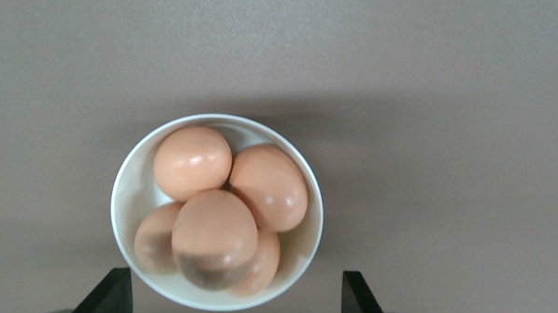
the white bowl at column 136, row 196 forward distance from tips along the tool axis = 6.0 cm
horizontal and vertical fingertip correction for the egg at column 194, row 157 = 2.6 cm to the left and 5.0 cm up
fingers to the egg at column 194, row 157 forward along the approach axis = 3.6 cm
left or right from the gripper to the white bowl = left
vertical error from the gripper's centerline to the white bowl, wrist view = 2.3 cm up
